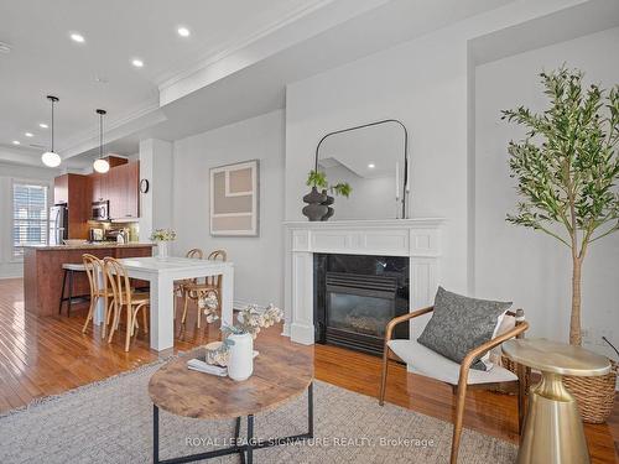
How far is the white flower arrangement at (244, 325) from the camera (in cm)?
167.6
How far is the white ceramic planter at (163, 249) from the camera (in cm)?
445.3
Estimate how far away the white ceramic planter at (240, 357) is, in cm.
161.1
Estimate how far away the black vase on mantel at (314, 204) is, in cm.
339.5
